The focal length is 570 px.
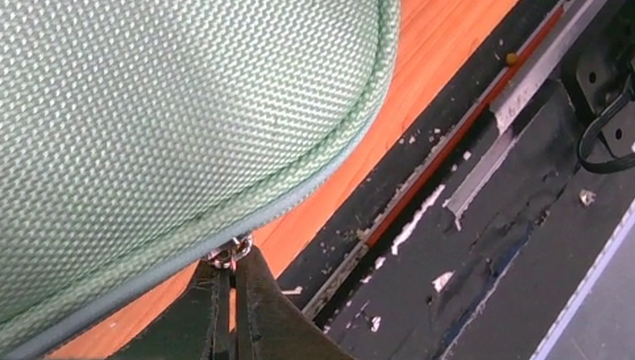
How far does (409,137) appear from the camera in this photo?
289 mm

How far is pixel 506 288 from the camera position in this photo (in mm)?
307

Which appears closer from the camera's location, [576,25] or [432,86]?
[432,86]

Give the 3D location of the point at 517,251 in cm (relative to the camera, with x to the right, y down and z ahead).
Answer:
(10.2, 3.7, 31.0)

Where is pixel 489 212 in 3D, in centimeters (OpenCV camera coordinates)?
(8.5, 1.7, 29.9)

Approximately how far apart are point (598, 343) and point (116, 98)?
348 millimetres

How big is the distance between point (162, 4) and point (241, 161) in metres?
0.03

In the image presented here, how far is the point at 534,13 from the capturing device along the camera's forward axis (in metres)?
0.33

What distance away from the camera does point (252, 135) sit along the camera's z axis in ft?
0.38

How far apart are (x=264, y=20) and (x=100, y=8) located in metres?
0.03

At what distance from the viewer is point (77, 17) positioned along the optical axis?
0.10m

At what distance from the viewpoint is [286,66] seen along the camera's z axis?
11.8 centimetres

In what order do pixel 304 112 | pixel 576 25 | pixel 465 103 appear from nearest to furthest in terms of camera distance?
pixel 304 112
pixel 465 103
pixel 576 25

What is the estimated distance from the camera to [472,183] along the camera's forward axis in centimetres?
29.0

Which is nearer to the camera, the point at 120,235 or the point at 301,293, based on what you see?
the point at 120,235

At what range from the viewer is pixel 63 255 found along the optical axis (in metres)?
0.10

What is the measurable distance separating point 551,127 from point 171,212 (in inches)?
10.37

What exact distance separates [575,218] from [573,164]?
3.0cm

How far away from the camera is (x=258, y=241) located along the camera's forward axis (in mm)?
223

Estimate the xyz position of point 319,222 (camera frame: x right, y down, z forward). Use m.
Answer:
(0.000, 0.017, 0.238)

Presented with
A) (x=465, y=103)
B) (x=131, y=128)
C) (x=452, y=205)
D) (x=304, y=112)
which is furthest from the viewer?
(x=465, y=103)
